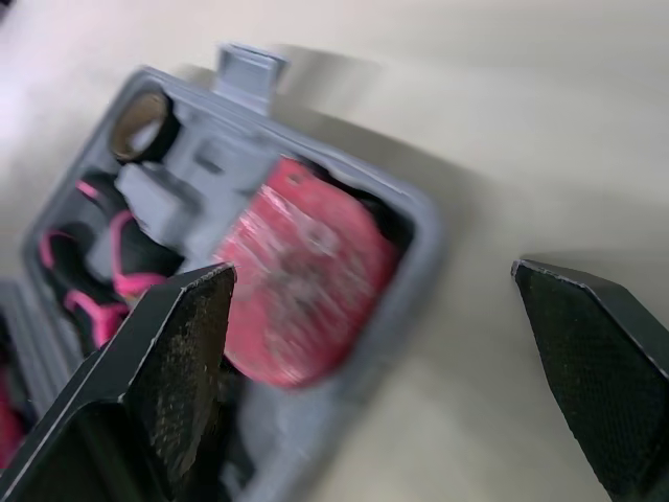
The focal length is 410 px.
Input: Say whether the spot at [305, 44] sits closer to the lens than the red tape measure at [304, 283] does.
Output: No.
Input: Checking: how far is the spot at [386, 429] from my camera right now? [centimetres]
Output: 9.6 centimetres.
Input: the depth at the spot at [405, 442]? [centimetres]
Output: 9.4 centimetres.
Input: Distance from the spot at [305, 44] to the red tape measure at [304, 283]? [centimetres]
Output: 10.0 centimetres.
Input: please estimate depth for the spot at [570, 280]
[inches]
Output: 3.0 inches.
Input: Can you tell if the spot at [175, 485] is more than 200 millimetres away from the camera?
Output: No.
